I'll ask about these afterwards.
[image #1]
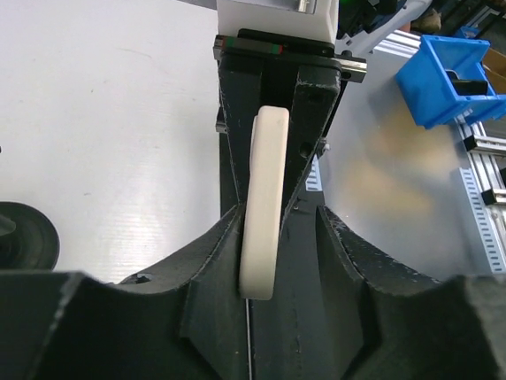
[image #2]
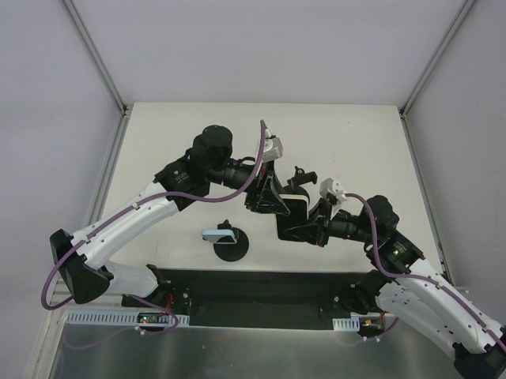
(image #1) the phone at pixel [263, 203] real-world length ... 0.07 meters.
